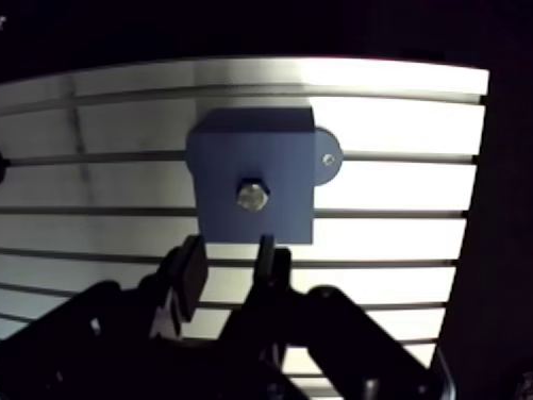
> I'm curious how wide the screw located at (253, 196) is. Give it in inches. Digits only.
0.7
